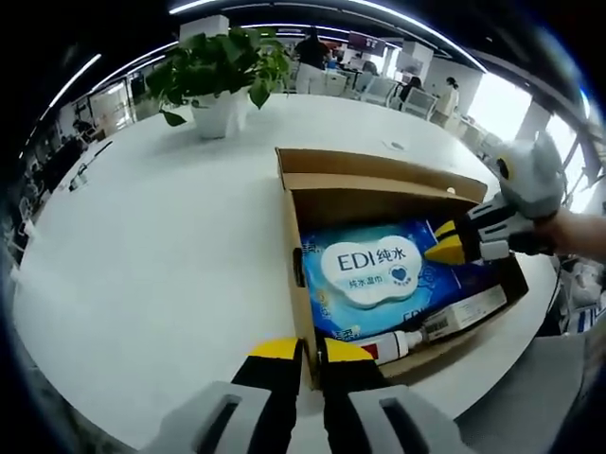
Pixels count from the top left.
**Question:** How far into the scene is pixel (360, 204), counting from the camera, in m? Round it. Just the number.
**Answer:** 0.19

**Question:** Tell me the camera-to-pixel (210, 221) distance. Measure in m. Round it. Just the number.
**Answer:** 0.25

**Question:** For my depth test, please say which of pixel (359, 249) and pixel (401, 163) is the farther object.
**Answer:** pixel (401, 163)

